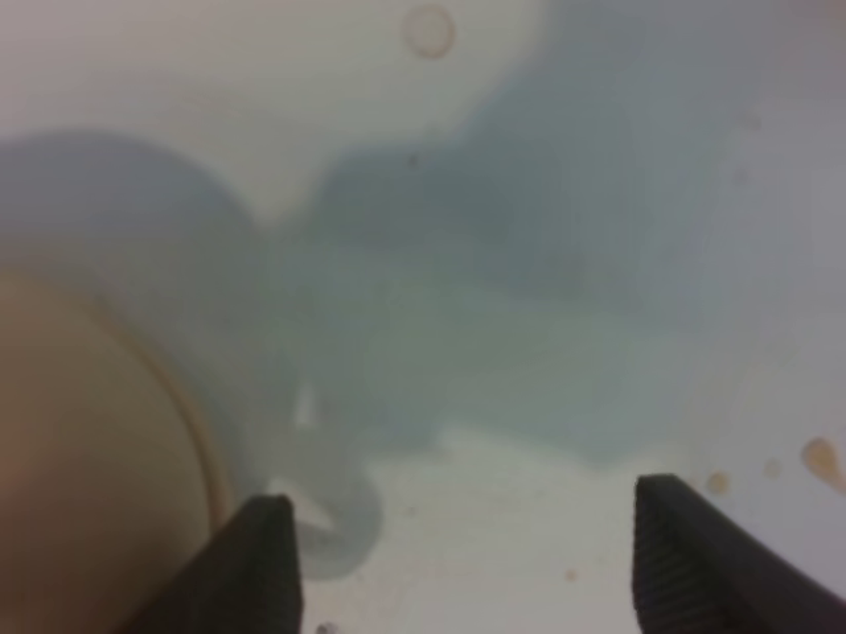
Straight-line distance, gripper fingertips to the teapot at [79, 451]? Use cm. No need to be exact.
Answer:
Approximately 8 cm.
